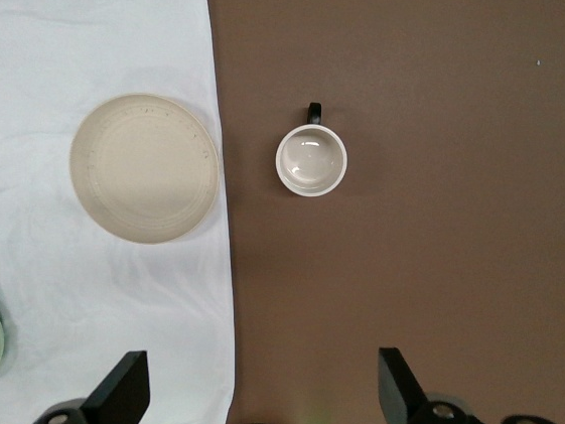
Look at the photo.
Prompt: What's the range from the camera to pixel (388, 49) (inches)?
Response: Looking through the camera, pixel (388, 49) is about 22.3 inches away.

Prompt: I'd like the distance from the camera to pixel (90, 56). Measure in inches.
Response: Pixel (90, 56) sits 22.9 inches from the camera.

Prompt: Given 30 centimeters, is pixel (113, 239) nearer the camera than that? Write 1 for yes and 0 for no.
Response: 0

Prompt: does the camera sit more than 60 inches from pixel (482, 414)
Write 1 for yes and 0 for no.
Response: 0

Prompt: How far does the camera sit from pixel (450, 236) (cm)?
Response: The distance from the camera to pixel (450, 236) is 61.7 centimeters.

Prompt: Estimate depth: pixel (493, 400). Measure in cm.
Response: The camera sees pixel (493, 400) at a depth of 67.3 centimeters.

